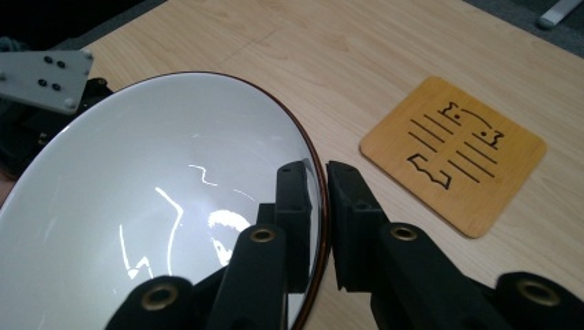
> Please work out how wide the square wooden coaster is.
13.9 centimetres.
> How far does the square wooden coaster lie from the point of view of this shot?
30.1 centimetres.
